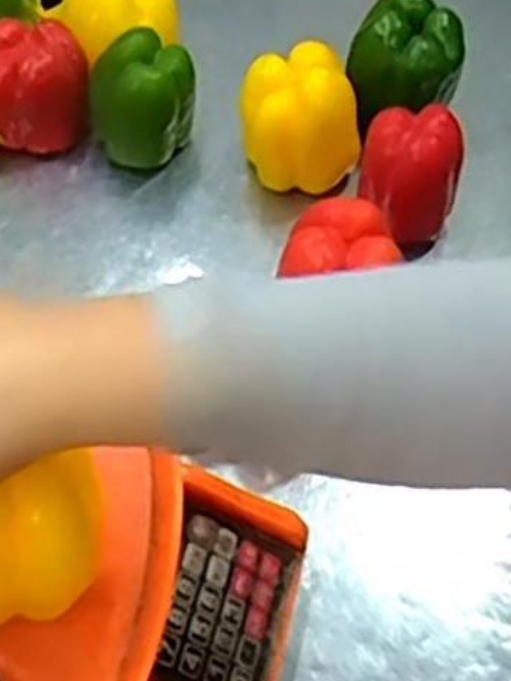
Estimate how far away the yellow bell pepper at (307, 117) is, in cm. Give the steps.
Edges: (307, 39), (308, 195)
Physical size ≈ 12.0 cm
Size in pixels = √((308 - 307)² + (195 - 39)²) = 156 px
Focal length ≈ 960 px
Distance from the camera = focal length × physical size / size in pixels = 960 × 12.0 / 156 = 73.8 cm
